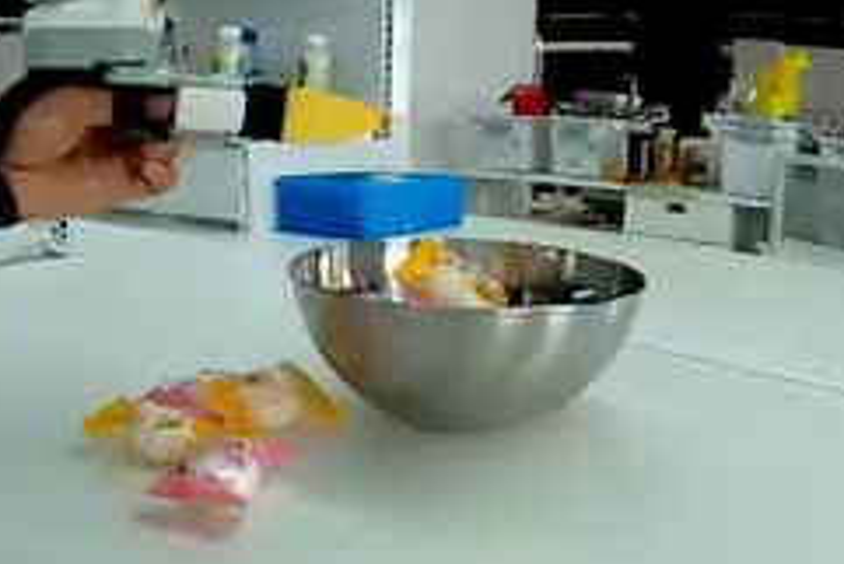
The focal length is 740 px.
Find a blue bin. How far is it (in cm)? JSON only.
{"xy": [330, 204], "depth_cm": 109.5}
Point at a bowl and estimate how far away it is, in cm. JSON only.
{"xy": [439, 369], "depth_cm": 34.4}
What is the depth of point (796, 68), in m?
2.106
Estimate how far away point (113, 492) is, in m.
0.332
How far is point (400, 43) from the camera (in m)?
1.323
